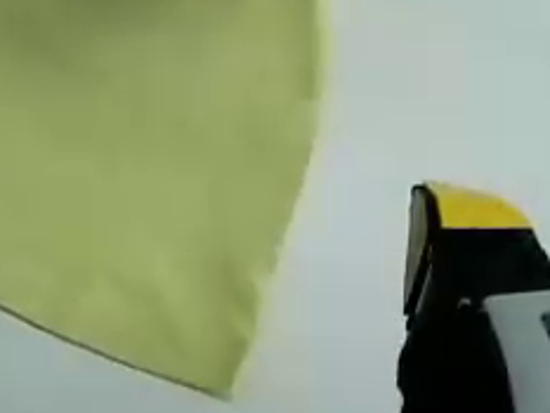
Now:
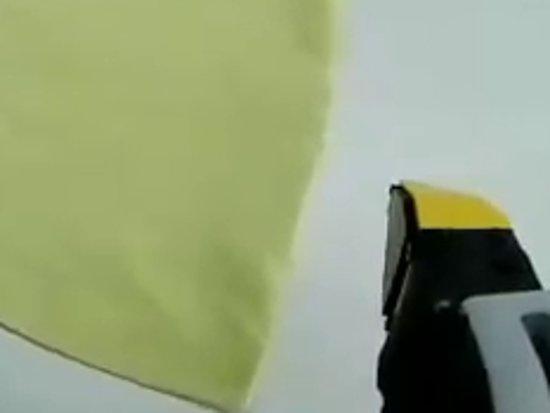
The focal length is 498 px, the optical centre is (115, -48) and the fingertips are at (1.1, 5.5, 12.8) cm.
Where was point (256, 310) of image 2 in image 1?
[243, 310]
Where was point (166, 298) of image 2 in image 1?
[161, 294]
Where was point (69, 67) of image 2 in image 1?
[80, 82]
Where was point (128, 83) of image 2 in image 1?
[134, 101]
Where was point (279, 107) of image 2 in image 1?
[272, 131]
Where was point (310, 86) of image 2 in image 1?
[302, 115]
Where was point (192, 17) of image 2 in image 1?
[195, 43]
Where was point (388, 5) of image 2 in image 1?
[375, 47]
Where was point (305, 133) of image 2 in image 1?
[295, 156]
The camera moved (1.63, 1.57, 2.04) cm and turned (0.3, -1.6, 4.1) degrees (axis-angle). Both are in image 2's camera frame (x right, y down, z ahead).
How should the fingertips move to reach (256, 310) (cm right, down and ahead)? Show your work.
Match in image 1: (243, 310)
Lens distortion: too large to triangulate
Estimated depth: about 12.9 cm
Right of the camera: about 4.6 cm
Down from the camera: about 11.9 cm
From the fingertips = (right, down, depth) - fingertips = (4.6, 11.9, 12.9) - (1.1, 5.5, 12.8) = (3.5, 6.4, 0.1) cm
Is that point where the fingertips would close? no
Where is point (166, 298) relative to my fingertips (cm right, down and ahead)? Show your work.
Match in image 1: (161, 294)
Lens distortion: too large to triangulate
Estimated depth: about 13.9 cm
Right of the camera: about 1.7 cm
Down from the camera: about 11.8 cm
From the fingertips = (right, down, depth) - fingertips = (1.7, 11.8, 13.9) - (1.1, 5.5, 12.8) = (0.6, 6.3, 1.1) cm
Is that point where the fingertips would close? no
